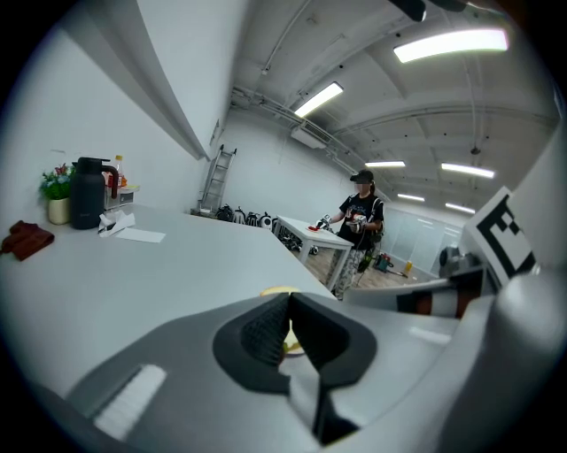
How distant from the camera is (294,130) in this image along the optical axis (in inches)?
119.50

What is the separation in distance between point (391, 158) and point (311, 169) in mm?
2890

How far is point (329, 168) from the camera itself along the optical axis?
4.032 meters

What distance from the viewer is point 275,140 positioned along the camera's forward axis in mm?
3183

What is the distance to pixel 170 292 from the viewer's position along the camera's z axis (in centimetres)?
19.0

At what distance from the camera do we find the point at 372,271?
2956 mm

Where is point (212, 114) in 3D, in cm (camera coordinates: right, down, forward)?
(-108.2, -167.5, 149.4)

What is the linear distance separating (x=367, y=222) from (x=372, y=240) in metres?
0.186

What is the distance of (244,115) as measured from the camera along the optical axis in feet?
8.871

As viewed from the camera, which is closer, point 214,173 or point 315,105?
point 315,105

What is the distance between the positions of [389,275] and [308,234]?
349.8 centimetres

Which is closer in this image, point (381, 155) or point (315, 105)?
point (315, 105)

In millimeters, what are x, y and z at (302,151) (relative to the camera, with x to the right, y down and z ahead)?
(510, -2177, 3555)

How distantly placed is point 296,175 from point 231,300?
378.6 cm

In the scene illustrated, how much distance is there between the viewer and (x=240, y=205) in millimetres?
3218

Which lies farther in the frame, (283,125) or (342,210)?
(283,125)

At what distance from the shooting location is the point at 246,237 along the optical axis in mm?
605

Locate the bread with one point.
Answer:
[275,289]
